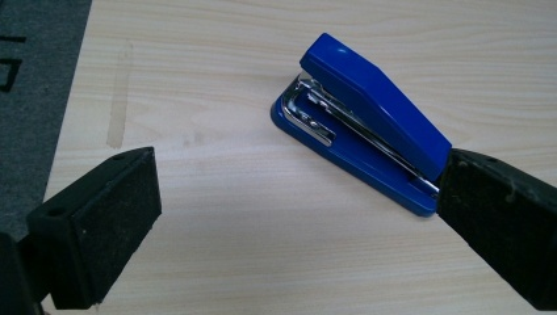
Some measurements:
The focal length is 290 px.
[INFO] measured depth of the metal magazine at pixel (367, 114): 17.1 cm
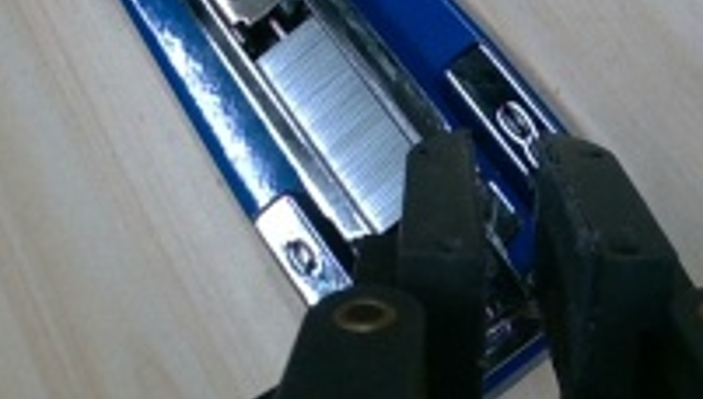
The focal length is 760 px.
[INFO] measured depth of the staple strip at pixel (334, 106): 13.4 cm
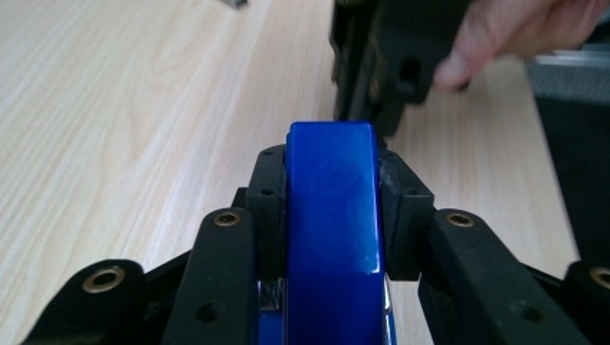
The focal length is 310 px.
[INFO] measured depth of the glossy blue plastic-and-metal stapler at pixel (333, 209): 7.1 cm
